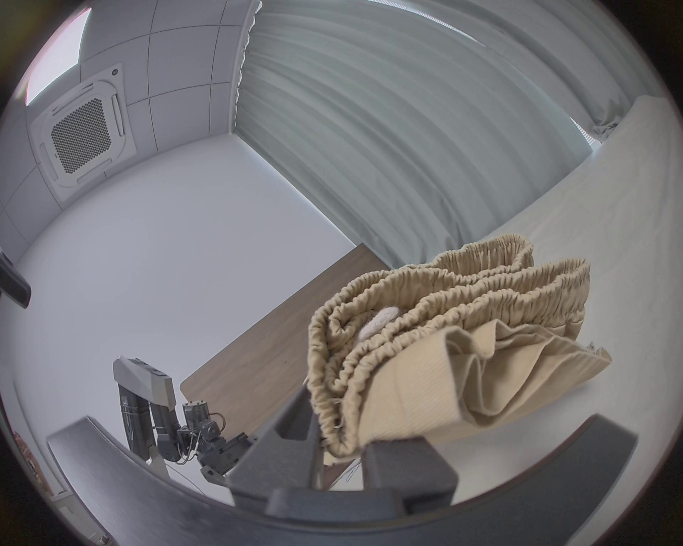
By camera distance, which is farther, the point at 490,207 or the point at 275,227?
the point at 275,227

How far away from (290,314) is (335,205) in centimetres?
90.1

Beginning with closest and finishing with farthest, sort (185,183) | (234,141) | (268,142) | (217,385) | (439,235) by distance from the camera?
(217,385)
(439,235)
(185,183)
(268,142)
(234,141)

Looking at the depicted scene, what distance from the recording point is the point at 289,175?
58.67 inches

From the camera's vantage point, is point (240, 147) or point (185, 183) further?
point (240, 147)

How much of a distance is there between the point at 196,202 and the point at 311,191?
92.8 cm

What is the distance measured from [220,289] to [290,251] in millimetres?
522

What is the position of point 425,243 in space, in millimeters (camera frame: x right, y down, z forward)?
(554, -195, 1130)

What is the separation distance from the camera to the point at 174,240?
95.3 centimetres

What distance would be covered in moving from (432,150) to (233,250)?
1.310 metres

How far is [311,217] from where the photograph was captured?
1473mm

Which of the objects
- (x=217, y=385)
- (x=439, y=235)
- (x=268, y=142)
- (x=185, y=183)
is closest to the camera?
(x=217, y=385)

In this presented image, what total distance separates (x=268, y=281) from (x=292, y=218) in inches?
22.74

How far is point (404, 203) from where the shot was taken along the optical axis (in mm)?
1078

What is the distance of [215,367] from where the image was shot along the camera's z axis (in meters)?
0.730

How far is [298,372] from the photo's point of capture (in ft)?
2.811

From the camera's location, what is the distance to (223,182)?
4.319 feet

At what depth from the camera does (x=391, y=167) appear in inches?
38.62

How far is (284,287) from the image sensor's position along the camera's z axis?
111.4cm

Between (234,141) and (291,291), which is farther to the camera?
(234,141)

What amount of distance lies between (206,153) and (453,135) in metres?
2.114

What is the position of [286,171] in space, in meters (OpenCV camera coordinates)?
(-0.493, -0.918, 1.500)

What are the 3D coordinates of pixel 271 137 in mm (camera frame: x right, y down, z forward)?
(-633, -1240, 1381)
